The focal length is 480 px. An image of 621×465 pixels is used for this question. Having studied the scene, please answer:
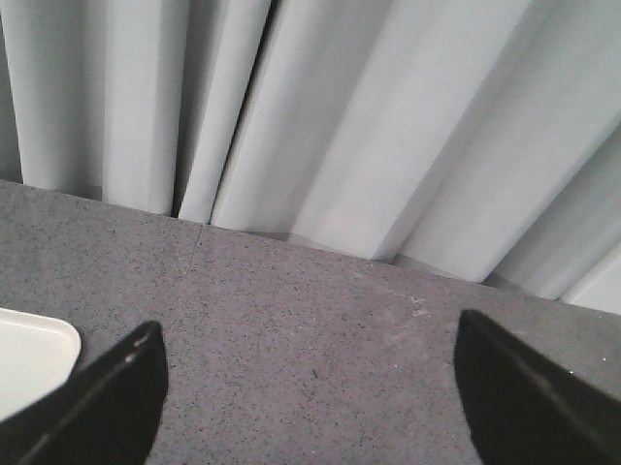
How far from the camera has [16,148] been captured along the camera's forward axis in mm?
638

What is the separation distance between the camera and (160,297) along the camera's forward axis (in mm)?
554

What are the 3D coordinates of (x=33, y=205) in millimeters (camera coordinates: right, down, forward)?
(-340, -19, 597)

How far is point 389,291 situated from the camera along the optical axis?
0.658 metres

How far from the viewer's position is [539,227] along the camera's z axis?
2.254 ft

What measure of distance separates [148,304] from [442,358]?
362 millimetres

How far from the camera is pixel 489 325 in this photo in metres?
0.103

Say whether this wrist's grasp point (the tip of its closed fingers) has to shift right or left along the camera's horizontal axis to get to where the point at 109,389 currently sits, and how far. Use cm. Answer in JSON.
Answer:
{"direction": "left", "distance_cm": 3.7}

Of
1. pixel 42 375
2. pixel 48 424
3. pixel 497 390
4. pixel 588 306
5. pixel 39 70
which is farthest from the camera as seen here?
pixel 588 306

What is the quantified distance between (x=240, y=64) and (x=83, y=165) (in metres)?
0.281

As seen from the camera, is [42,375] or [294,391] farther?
[294,391]

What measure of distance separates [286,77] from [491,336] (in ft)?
1.454

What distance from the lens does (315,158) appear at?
24.35 inches

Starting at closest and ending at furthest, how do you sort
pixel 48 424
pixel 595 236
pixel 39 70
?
pixel 48 424 → pixel 39 70 → pixel 595 236

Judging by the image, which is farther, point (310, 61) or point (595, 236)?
point (595, 236)

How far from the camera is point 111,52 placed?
1.666 feet

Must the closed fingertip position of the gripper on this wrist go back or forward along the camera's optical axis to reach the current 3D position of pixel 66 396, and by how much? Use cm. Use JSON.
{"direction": "back", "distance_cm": 3.7}

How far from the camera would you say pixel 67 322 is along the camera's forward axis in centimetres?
50.3

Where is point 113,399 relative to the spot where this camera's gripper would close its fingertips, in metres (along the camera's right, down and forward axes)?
(-0.037, -0.001, -0.033)

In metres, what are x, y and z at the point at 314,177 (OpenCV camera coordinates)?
(0.010, -0.059, 0.644)

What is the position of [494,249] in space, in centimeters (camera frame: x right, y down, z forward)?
(26.1, 3.9, 67.1)

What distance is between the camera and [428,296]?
26.38 inches

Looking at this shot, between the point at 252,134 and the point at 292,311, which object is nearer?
the point at 252,134

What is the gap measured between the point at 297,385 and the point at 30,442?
48.1 cm

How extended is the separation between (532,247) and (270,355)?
0.430m

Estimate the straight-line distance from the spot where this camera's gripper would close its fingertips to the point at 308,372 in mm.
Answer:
443

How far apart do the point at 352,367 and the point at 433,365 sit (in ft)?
0.351
